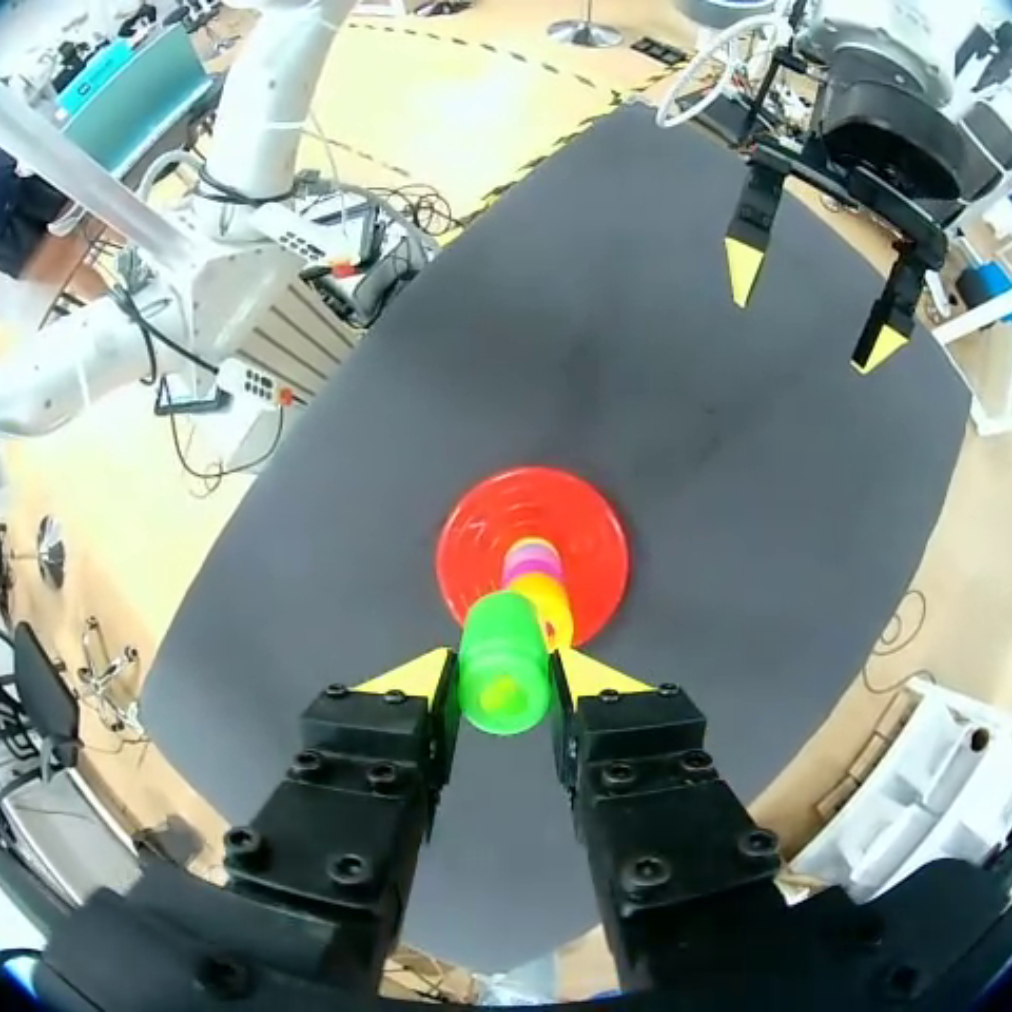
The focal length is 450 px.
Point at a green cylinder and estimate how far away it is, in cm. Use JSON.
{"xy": [504, 654], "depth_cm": 11.8}
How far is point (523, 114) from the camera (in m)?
1.188
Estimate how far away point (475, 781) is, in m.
0.399
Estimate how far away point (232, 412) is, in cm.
89.6
